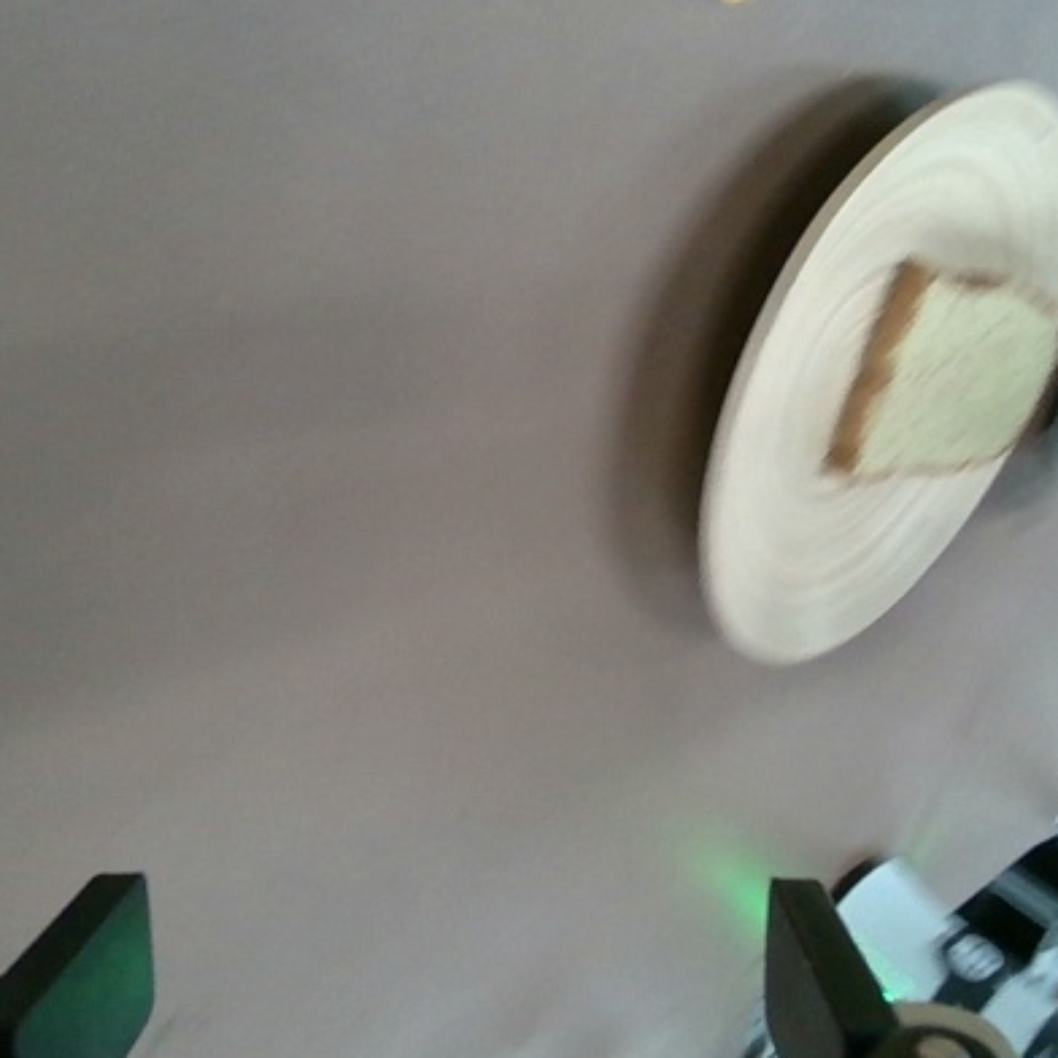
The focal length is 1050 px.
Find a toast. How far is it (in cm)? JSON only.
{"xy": [948, 371], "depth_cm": 55.3}
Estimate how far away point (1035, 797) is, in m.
1.317
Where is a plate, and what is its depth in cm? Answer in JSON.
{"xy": [813, 535], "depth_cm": 57.3}
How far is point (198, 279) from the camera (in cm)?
30.4
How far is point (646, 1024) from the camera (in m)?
0.795
